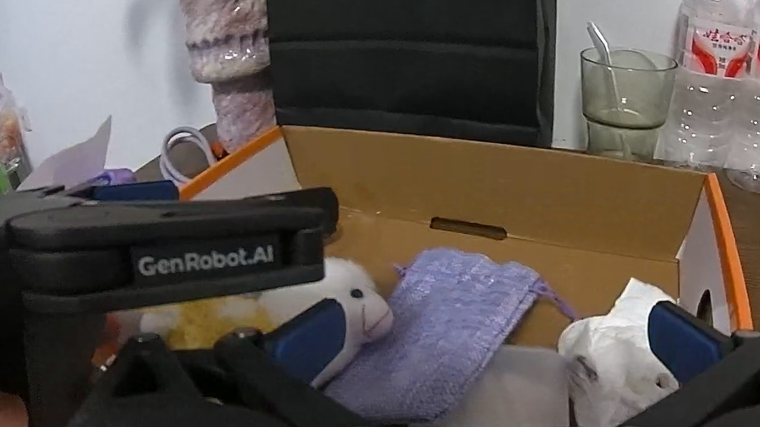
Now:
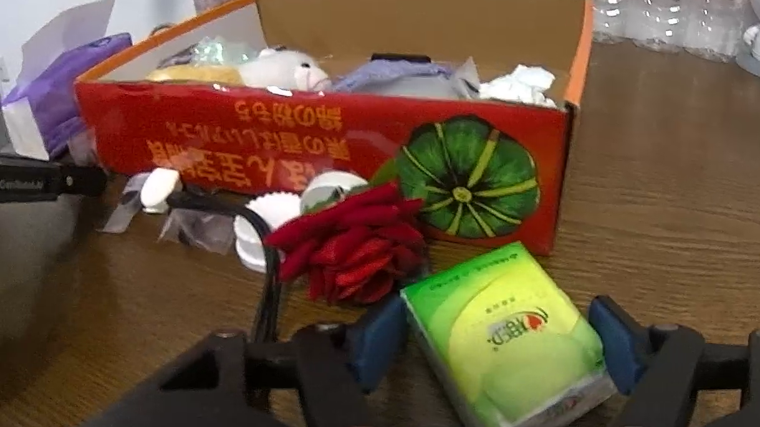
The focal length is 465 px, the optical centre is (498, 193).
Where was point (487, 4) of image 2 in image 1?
[582, 175]
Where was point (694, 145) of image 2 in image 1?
out of view
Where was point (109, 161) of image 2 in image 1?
hidden
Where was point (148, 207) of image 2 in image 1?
out of view
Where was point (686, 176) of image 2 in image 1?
out of view
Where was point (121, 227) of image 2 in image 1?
out of view
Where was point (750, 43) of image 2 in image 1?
out of view
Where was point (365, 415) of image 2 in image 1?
on the gripper
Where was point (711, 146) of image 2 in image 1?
out of view
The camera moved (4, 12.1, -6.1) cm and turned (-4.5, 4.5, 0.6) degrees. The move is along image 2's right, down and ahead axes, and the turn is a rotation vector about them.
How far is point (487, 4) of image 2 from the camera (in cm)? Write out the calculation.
In image 1: (582, 175)
Lens distortion: too large to triangulate
Estimated depth ≈ 36.6 cm
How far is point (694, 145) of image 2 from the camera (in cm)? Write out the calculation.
In image 1: out of view, so can't triangulate
Estimated depth ≈ 29.9 cm
